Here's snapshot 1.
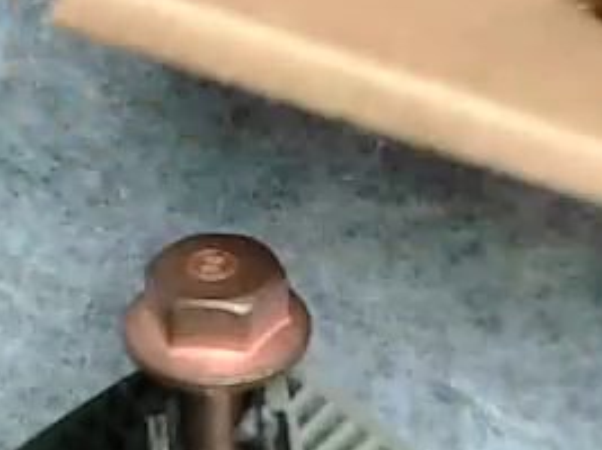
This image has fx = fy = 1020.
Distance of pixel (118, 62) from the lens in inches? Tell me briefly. The camera is separated from pixel (118, 62) by 4.9 in.
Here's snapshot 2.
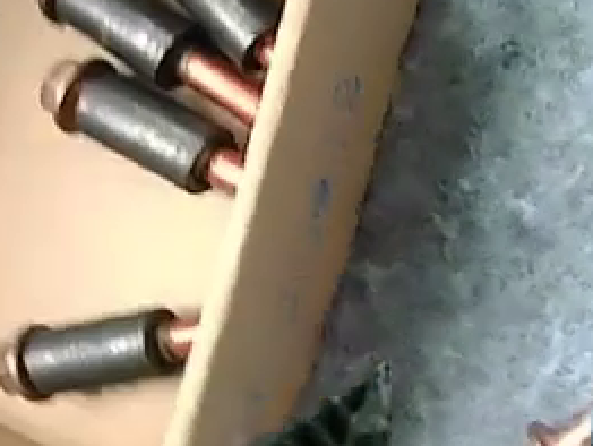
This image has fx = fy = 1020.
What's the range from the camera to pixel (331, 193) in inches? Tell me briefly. The camera is separated from pixel (331, 193) by 8.6 in.
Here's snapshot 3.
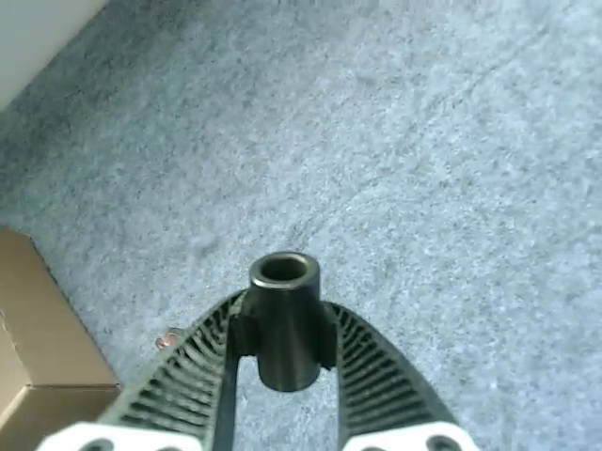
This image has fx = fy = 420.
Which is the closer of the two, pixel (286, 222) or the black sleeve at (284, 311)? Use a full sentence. Comparing how far pixel (286, 222) and the black sleeve at (284, 311) are from the camera, the nearer is the black sleeve at (284, 311).
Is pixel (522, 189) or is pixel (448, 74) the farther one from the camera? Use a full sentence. Given pixel (522, 189) and pixel (448, 74), the farther one from the lens is pixel (448, 74).
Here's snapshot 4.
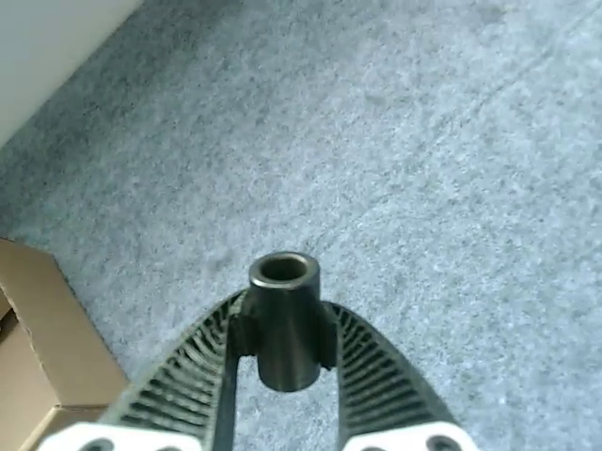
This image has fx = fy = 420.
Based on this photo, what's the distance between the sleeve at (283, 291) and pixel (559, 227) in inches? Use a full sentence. The straight-line distance between the sleeve at (283, 291) and pixel (559, 227) is 5.4 in.
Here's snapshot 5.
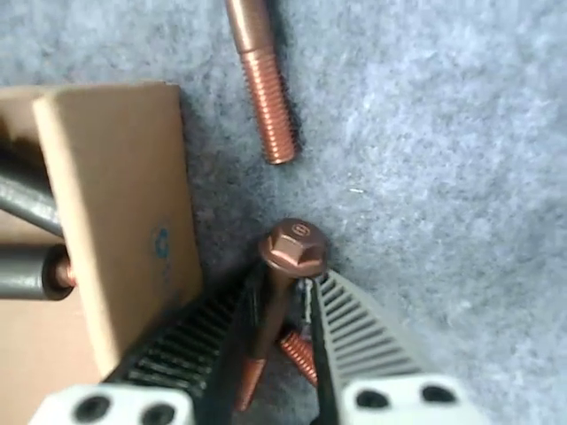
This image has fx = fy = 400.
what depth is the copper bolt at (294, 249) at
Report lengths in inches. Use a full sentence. Looking through the camera, the copper bolt at (294, 249) is about 4.1 in away.
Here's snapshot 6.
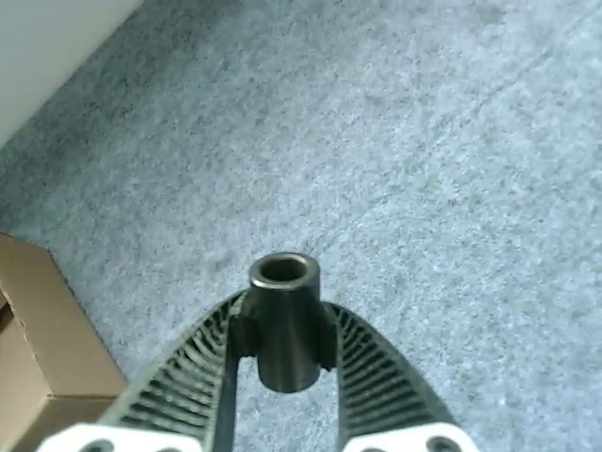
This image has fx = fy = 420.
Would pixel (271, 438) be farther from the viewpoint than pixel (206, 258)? no
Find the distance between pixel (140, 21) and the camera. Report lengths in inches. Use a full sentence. Seen from the camera, pixel (140, 21) lies at a depth of 14.6 in.
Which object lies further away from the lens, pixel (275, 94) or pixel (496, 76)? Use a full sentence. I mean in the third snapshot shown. Measured from the camera, the farther of pixel (275, 94) and pixel (496, 76) is pixel (275, 94).
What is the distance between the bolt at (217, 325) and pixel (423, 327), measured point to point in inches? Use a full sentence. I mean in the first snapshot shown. The bolt at (217, 325) and pixel (423, 327) sit about 1.7 in from each other.
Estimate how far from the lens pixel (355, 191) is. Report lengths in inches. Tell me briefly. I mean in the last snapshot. Pixel (355, 191) is at a depth of 8.9 in.
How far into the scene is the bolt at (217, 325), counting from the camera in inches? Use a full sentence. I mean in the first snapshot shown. The picture puts the bolt at (217, 325) at a depth of 4.2 in.
